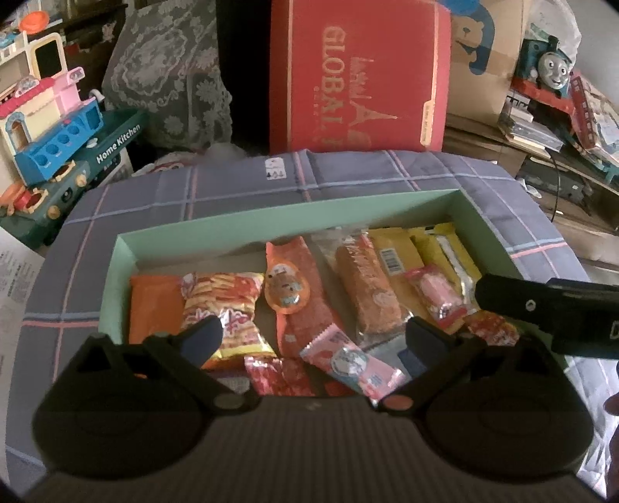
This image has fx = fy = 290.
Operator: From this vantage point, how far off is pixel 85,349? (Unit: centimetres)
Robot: 6.7
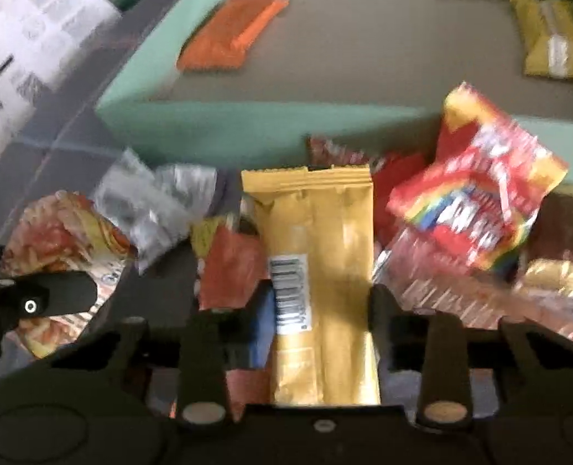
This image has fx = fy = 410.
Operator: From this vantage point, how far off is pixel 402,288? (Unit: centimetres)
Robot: 17.6
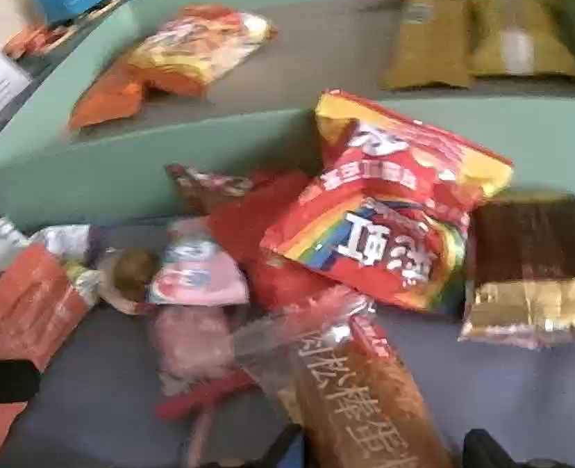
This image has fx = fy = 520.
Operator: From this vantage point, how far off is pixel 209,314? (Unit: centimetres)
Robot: 21.1
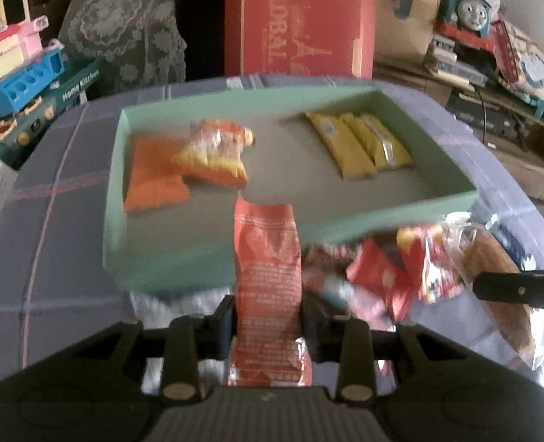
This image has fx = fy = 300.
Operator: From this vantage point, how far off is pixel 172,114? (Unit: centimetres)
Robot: 36.3
